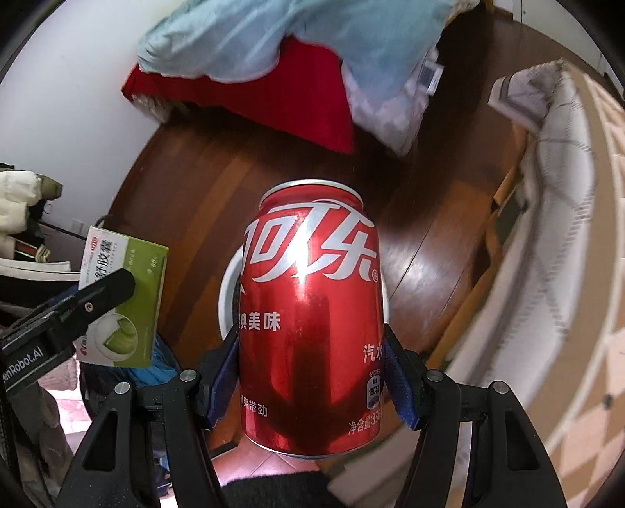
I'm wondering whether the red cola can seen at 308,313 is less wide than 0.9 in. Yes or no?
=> No
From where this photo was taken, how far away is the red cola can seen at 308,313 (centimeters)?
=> 8.3 cm
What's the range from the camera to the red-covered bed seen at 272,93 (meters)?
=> 0.472 m
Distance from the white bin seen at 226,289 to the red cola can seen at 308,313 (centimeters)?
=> 30.5 cm
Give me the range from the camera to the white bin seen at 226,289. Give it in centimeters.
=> 35.8 cm
